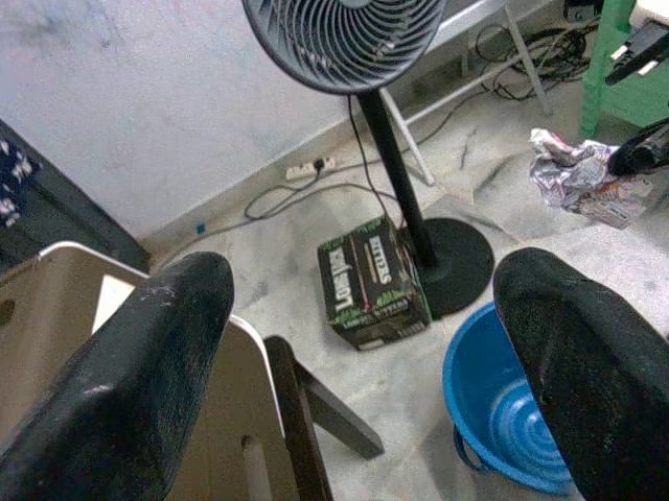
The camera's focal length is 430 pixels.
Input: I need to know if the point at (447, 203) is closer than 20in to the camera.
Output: No.
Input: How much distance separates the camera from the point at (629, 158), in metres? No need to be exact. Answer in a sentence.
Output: The point at (629, 158) appears at a camera distance of 0.28m.
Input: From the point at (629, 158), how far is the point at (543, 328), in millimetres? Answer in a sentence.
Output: The 3D distance between the point at (629, 158) and the point at (543, 328) comes to 261mm.
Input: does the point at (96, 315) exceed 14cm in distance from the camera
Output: Yes.
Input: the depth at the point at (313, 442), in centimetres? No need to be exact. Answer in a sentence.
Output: In camera coordinates, the point at (313, 442) has a depth of 46cm.
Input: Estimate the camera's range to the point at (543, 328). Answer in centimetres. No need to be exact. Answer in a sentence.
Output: The camera sees the point at (543, 328) at a depth of 8cm.
